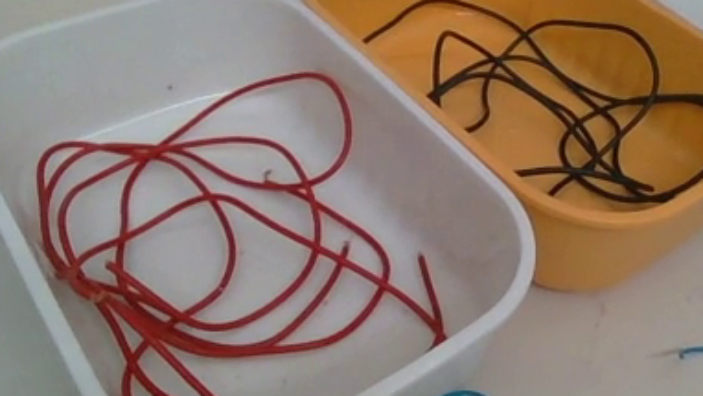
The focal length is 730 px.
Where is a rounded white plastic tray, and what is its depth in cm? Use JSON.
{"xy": [126, 70], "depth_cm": 36.3}
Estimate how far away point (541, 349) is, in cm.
31.2
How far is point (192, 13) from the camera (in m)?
0.367
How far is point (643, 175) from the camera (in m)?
0.390
